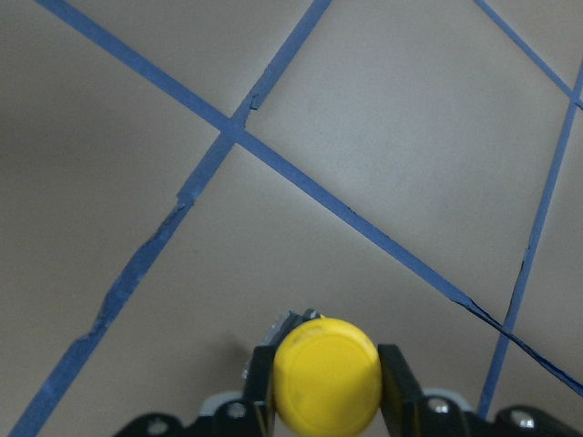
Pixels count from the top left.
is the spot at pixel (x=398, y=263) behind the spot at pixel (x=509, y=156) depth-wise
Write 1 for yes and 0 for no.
0
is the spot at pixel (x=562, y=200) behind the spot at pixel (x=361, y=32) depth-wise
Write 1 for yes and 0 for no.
1
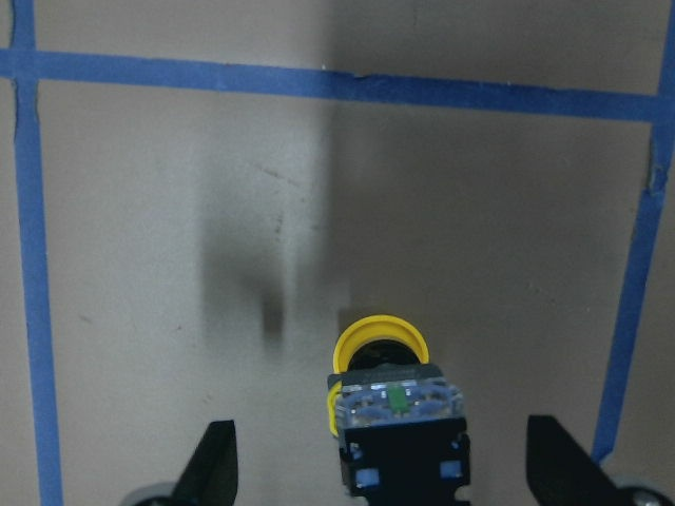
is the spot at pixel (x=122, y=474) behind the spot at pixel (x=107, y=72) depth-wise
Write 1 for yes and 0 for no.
1
